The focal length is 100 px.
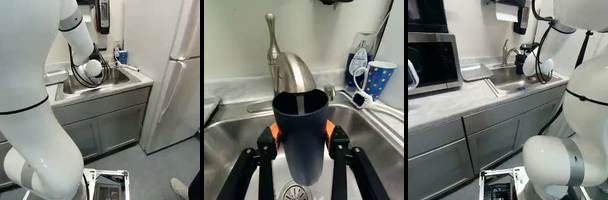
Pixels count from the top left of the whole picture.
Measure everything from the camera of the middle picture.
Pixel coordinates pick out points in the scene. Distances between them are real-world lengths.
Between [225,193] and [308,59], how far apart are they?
45.0 centimetres

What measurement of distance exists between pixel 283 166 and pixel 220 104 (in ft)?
1.164

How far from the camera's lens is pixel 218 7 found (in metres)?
0.289

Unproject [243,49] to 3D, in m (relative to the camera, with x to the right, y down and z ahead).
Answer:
(-0.219, -0.183, 0.362)

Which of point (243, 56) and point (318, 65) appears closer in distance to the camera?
point (243, 56)

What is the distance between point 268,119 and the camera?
36.1 centimetres

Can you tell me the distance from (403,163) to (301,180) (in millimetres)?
260

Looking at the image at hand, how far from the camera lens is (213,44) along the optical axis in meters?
0.332

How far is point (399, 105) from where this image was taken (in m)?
0.359

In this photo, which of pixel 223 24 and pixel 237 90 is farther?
pixel 237 90

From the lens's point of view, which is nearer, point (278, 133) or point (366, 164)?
point (366, 164)

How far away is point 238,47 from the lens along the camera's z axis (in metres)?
0.355

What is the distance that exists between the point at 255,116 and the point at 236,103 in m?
0.134

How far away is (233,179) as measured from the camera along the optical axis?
0.085 m

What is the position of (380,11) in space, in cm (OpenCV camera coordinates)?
(30.9, -35.6, 40.7)

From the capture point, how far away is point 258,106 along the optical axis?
0.378m

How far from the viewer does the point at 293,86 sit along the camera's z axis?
0.140m

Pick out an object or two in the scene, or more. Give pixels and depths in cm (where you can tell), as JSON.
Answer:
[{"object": "dark cup", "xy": [305, 150]}, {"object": "faucet", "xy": [296, 74], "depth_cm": 14.4}]
